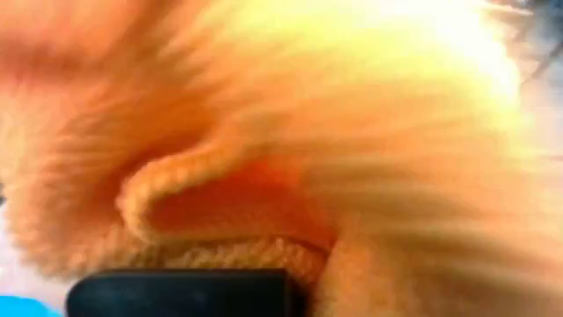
point <6, 287> distance from lens (centimeters) = 26.2
